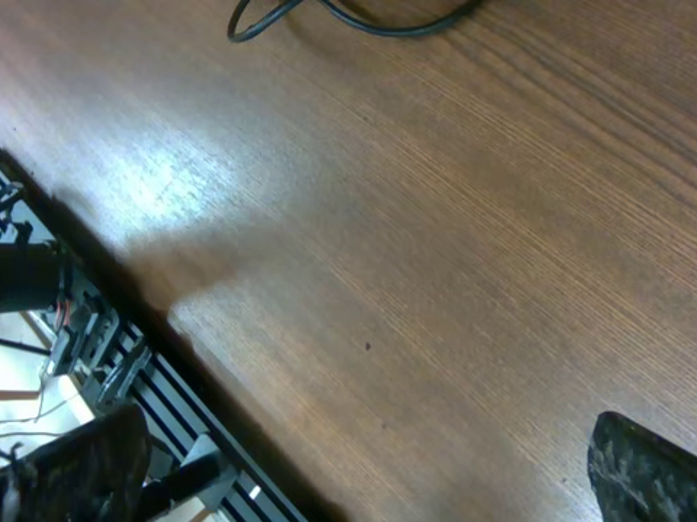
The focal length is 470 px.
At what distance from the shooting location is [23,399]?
1986 mm

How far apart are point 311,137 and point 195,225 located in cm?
13.5

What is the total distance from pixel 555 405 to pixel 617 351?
0.050 m

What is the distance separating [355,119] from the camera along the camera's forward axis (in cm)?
34.4

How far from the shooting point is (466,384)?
30.9 cm

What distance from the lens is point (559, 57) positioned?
0.916 feet

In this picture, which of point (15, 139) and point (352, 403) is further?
point (15, 139)

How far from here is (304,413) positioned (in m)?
0.370

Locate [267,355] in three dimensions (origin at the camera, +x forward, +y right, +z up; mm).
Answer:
(385, -65, -77)

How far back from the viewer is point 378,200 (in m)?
0.337

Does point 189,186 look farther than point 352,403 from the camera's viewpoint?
Yes

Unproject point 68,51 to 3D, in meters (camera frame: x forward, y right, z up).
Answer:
(0.495, -0.286, 0.215)

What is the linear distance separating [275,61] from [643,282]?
307mm

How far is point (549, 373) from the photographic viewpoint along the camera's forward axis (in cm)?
28.5

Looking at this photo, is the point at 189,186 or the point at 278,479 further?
the point at 189,186

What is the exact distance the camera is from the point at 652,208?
25.8cm

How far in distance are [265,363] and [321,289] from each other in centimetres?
8.2

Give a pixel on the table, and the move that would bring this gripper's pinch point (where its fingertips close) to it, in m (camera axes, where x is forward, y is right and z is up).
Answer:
(204, 203), offset (0.318, -0.129, 0.084)
